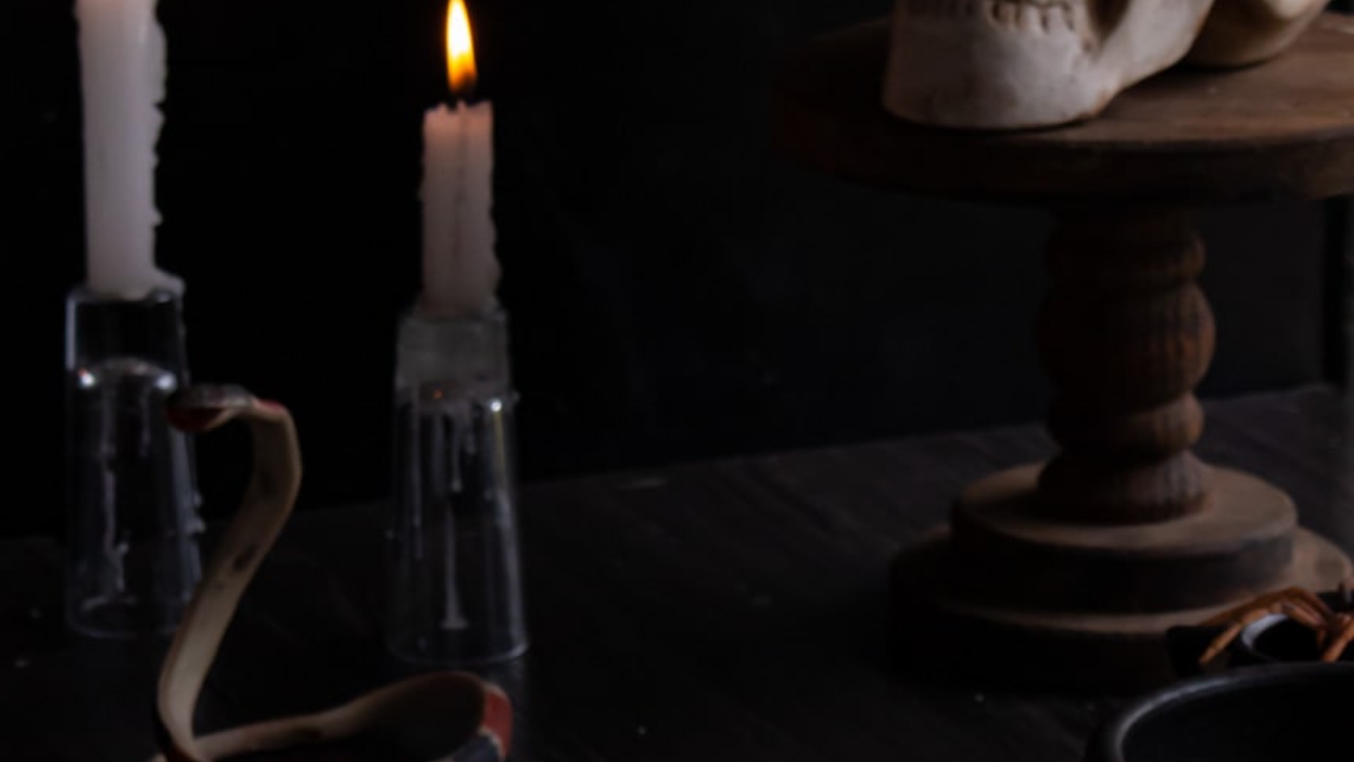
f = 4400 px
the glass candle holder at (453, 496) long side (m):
0.11
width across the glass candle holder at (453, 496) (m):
0.04
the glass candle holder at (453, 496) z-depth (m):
1.32
